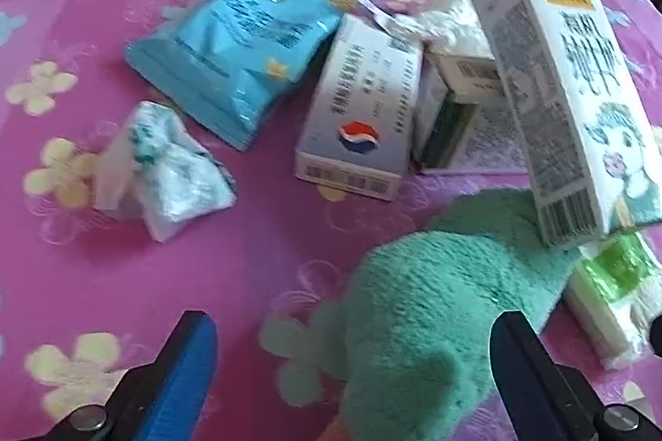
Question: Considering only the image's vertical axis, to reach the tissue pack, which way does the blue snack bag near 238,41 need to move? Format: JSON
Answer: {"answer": "down"}

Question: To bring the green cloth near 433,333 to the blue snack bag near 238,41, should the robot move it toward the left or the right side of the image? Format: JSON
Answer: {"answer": "left"}

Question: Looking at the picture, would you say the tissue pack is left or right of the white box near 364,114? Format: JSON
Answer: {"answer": "right"}

